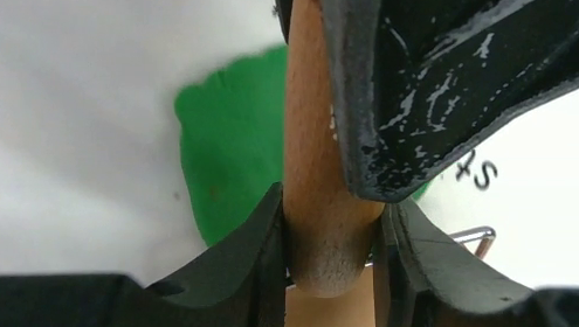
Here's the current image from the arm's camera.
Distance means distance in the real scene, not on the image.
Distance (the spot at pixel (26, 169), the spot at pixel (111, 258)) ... 4 centimetres
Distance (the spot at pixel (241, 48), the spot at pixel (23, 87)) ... 7 centimetres
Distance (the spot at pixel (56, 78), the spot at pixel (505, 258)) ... 18 centimetres
